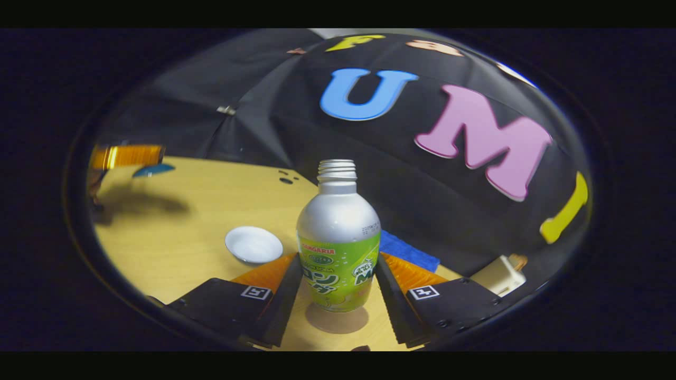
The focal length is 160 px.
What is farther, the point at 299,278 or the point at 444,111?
the point at 444,111

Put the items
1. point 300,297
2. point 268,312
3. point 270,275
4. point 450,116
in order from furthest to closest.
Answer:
point 450,116, point 300,297, point 270,275, point 268,312

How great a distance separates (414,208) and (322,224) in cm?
38.0

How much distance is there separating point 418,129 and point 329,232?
1.330 feet

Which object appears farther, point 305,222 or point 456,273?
point 456,273

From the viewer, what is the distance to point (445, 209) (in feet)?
1.17

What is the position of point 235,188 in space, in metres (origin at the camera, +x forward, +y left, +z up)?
(0.334, 0.257, 0.040)

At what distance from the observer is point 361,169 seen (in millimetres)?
476

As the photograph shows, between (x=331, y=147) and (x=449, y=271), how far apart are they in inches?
24.53

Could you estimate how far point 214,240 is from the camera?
18.0 centimetres

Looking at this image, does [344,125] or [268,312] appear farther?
[344,125]

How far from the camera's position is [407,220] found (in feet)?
1.41

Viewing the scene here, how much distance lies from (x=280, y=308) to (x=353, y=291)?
0.231 feet

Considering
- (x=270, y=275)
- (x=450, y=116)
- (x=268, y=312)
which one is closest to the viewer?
(x=268, y=312)

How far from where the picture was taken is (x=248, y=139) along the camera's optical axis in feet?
1.90

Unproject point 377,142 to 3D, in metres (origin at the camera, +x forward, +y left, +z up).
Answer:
(0.419, -0.113, 0.197)

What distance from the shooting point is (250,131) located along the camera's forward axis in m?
0.56

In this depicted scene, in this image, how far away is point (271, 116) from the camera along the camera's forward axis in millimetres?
531

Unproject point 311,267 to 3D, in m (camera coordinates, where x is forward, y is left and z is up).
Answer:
(0.112, 0.020, -0.057)

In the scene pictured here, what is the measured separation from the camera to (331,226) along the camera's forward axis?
10.1cm

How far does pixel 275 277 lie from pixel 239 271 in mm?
119

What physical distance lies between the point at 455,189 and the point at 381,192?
223 mm

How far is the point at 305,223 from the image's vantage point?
0.359 ft
